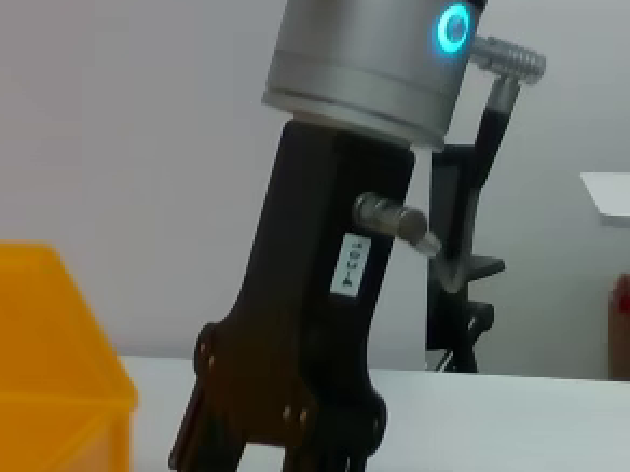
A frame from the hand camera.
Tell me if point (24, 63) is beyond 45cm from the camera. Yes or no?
Yes
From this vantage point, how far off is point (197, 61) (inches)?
About 31.9in from the camera.
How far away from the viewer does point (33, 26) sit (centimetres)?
Approximately 81.8cm.
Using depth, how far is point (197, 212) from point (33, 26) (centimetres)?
Just about 15.0cm.
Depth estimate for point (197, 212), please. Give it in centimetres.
Close to 82.5cm.
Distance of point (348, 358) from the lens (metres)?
It's 0.367m away.
